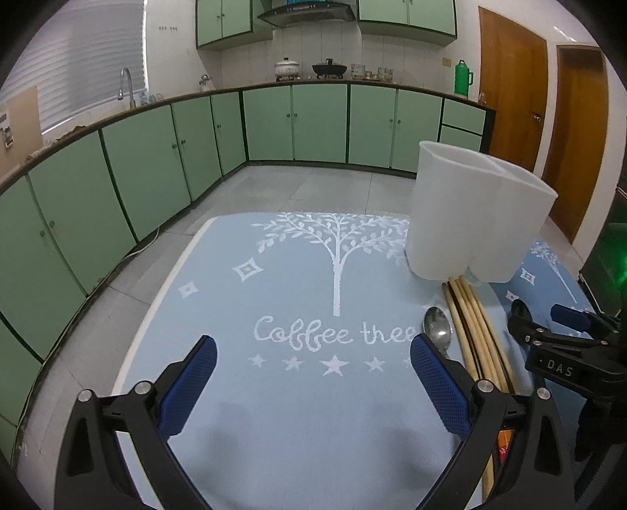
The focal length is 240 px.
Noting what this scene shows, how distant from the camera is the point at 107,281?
3.056ft

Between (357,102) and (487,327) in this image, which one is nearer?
(487,327)

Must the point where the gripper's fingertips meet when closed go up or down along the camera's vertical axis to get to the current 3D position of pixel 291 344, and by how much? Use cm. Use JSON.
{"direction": "down", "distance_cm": 2.3}

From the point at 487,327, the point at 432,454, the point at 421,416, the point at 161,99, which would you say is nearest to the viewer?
the point at 432,454

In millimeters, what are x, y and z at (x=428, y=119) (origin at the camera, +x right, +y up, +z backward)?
(872, 1115, -1417)

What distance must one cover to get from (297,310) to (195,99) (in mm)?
1673

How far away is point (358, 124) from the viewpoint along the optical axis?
1.616m

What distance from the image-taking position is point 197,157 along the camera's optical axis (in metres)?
1.365

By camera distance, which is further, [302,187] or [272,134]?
[272,134]

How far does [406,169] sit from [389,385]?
1964mm

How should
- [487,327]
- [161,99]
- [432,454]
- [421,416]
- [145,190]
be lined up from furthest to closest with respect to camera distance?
1. [161,99]
2. [145,190]
3. [487,327]
4. [421,416]
5. [432,454]

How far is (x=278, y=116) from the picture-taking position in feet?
5.624

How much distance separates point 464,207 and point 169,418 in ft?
0.727

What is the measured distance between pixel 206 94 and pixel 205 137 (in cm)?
33.5

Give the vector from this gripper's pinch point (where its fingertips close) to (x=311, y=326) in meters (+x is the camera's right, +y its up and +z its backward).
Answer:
(-0.001, -0.012, -0.055)

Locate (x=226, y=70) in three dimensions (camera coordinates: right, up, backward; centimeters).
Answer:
(-95.7, 216.1, -186.1)

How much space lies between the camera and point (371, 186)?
5.369 feet

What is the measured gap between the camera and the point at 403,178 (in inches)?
70.21

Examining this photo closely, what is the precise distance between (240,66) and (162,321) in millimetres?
2806

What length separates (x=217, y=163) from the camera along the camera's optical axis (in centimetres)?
160.1

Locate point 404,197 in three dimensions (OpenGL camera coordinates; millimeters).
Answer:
(619, 472, -1510)

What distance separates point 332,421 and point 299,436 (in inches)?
0.92

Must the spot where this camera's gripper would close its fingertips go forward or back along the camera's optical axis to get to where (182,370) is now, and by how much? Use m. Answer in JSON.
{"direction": "back", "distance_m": 0.054}

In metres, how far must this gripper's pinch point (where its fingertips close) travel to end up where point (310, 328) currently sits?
0.055

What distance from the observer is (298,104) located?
1610 millimetres

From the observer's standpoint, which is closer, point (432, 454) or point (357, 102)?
point (432, 454)

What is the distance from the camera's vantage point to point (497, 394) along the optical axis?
5.4cm
